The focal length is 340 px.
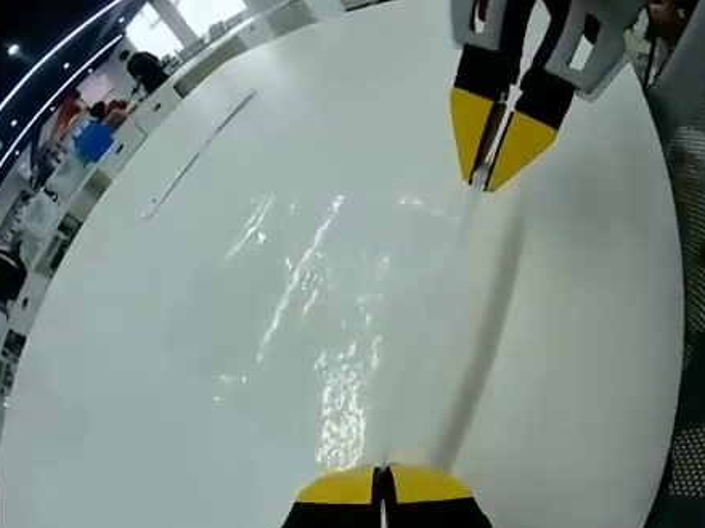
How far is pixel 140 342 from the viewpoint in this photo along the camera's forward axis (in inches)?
11.58

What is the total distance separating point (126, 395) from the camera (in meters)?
0.263

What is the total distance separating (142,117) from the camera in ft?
6.155

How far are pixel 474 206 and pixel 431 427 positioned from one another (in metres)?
0.142

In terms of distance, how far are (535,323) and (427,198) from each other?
118 millimetres

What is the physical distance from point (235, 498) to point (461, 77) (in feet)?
0.874

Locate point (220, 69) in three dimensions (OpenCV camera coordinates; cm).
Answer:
(-51.0, -76.2, 108.6)

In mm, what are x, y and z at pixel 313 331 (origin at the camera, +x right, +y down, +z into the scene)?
(-24, 42, 209)

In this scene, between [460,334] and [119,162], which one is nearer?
[460,334]

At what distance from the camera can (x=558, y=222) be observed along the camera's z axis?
0.180m

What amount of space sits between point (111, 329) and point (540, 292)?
1.469 feet

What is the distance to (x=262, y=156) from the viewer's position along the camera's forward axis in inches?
15.23

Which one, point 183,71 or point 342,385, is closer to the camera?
point 342,385

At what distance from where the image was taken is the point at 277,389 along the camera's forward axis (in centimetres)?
19.6

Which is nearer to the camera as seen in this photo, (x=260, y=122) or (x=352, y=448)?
(x=352, y=448)

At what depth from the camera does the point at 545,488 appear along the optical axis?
0.352 feet

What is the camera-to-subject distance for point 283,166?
1.141 feet
